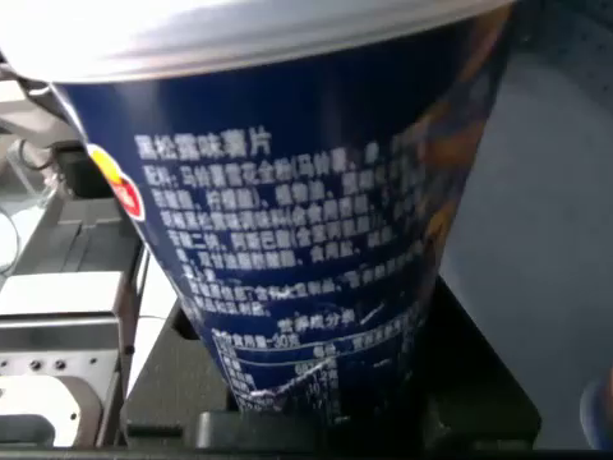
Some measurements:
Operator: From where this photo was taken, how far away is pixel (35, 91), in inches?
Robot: I'd estimate 15.8 inches.
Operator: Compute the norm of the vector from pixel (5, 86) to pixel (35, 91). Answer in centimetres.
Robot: Roughly 3.4 centimetres in a straight line.
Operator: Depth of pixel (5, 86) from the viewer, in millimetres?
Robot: Roughly 402 millimetres.
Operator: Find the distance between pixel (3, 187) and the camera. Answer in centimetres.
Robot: Pixel (3, 187) sits about 188.2 centimetres away.
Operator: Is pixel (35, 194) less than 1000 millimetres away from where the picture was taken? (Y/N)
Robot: N
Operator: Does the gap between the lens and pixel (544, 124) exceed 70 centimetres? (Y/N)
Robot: N
